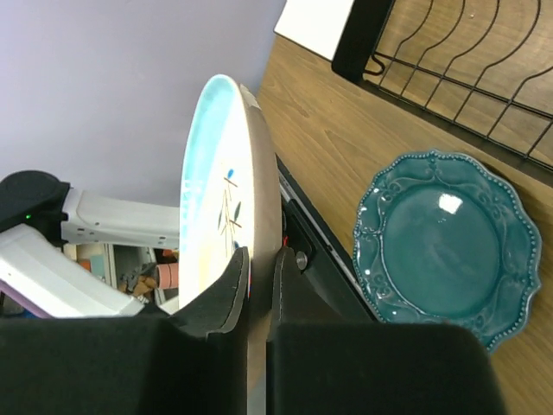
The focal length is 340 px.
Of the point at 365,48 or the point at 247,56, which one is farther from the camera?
the point at 247,56

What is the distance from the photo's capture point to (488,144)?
294 millimetres

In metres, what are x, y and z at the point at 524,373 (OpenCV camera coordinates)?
(0.209, 0.139, 0.286)

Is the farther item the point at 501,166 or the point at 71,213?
the point at 71,213

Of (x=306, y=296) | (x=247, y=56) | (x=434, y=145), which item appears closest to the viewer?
(x=306, y=296)

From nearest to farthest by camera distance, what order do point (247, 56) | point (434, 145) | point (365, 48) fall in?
1. point (434, 145)
2. point (365, 48)
3. point (247, 56)

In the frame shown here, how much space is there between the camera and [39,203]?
39.6cm

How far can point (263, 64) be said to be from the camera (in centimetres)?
68.5

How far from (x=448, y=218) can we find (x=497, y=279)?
0.231 feet

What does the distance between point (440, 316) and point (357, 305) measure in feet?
0.422

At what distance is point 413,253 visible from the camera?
14.54 inches

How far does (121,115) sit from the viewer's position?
2.125 feet

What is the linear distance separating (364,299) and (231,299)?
40.6 centimetres

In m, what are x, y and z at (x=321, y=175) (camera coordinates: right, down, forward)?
(0.065, -0.052, 0.515)

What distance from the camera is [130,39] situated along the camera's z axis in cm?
56.7

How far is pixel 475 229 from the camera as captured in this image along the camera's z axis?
31.1 centimetres

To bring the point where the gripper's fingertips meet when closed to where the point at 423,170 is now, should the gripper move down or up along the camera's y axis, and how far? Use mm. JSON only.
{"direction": "up", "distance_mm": 59}

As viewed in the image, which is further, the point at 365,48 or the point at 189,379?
the point at 365,48

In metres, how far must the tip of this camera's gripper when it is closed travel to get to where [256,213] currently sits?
0.026

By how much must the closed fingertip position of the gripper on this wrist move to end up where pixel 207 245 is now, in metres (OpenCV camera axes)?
(-0.041, 0.004, 0.077)

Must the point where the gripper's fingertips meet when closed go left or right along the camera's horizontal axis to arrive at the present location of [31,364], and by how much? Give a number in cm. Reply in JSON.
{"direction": "left", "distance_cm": 1.7}

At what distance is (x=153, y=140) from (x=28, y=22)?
271 mm

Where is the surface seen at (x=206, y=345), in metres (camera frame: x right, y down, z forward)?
(-0.009, 0.017, 0.043)

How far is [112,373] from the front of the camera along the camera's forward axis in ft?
0.099

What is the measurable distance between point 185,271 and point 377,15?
13.10 inches

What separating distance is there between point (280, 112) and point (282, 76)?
6.4 cm

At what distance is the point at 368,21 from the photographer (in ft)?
1.198
